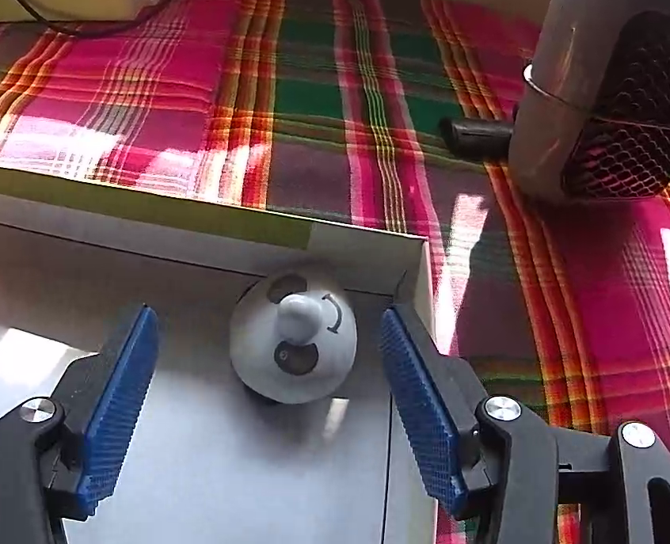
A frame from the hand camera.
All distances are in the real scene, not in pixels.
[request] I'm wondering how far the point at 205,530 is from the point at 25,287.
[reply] Approximately 105 mm.
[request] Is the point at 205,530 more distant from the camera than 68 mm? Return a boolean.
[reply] True
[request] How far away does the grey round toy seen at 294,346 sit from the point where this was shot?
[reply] 142 mm.
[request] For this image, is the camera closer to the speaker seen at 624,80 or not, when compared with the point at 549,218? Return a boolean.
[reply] True
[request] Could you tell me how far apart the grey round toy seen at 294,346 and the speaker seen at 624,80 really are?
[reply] About 168 mm.
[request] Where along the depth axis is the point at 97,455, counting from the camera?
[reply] 71 mm, roughly.
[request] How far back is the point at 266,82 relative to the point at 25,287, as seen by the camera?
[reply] 102 mm more distance.
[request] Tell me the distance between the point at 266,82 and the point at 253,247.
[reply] I get 134 mm.
